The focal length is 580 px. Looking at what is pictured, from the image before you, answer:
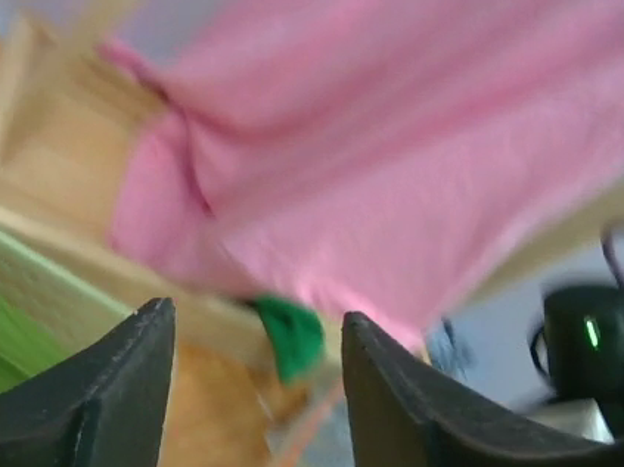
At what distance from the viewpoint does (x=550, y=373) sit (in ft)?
1.378

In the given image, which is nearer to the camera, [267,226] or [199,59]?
[267,226]

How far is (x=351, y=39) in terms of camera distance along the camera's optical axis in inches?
18.40

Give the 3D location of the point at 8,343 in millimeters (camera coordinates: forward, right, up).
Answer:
(254, -141, -51)

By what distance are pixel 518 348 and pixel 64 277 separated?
0.705 meters

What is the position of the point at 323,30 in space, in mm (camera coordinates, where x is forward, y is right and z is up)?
(482, 9, 168)

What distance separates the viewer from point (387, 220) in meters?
0.309

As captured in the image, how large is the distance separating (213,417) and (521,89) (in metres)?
0.348

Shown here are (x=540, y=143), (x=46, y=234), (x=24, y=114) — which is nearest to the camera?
(x=540, y=143)

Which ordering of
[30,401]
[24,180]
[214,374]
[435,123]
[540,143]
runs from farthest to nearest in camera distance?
[214,374] → [24,180] → [435,123] → [540,143] → [30,401]

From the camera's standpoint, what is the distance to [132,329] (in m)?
0.115

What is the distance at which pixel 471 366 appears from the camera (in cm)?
83.2

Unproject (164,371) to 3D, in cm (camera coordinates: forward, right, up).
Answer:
(13.0, -3.4, -3.2)

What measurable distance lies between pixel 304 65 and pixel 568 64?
0.246 metres

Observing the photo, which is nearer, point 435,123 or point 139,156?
point 435,123

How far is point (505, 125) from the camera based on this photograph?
28.6 centimetres

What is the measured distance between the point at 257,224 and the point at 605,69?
0.621 feet

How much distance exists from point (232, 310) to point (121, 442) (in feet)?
1.339

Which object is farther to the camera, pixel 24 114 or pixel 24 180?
pixel 24 180

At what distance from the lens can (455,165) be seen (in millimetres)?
294

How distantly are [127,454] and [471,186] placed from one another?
0.237 m

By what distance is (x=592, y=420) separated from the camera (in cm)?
37.8

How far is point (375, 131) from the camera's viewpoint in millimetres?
359
